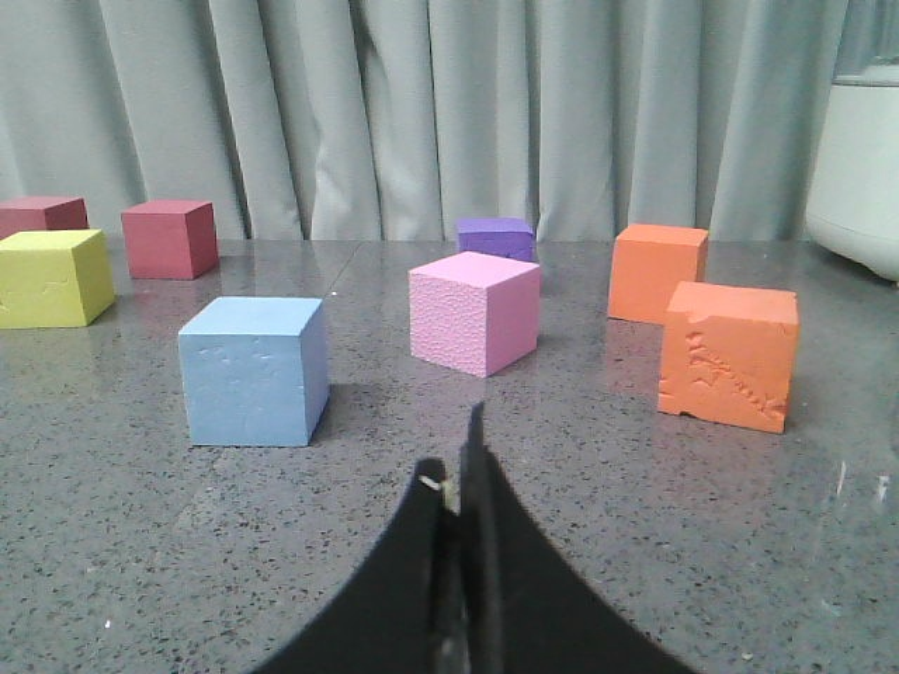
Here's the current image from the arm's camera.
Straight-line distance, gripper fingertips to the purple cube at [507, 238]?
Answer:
44.2 centimetres.
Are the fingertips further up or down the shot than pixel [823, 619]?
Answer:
Up.
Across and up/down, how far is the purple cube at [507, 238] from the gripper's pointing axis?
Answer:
4.3 centimetres right and 5.9 centimetres down.
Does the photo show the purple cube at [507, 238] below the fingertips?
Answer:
No.
